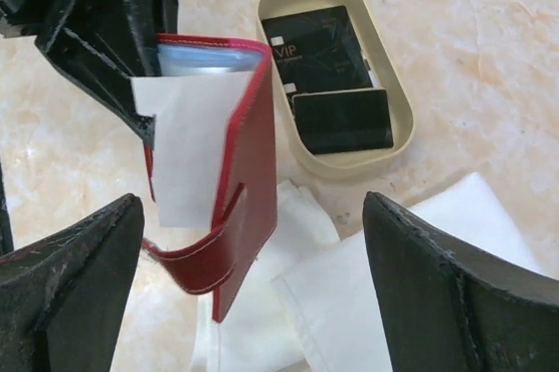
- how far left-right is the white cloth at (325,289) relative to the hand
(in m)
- Right 0.048 metres.
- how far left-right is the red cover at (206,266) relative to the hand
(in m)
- Left 0.021 metres.
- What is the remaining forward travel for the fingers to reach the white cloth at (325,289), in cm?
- 4.3 centimetres.
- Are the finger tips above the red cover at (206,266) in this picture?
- Yes.
